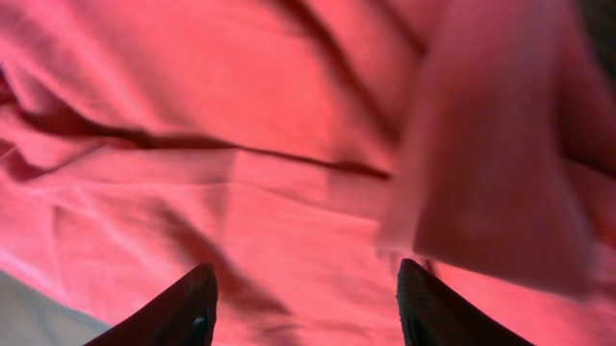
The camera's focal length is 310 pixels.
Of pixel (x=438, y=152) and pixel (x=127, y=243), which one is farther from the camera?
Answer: pixel (x=127, y=243)
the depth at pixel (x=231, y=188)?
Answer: 16.2 cm
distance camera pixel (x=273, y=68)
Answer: 14.2 cm
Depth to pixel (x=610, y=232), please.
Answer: 12.2 cm
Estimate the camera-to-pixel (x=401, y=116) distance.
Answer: 13.4 cm
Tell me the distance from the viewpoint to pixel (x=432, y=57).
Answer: 12.4 cm
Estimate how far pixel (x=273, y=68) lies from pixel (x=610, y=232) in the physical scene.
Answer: 15.3 cm
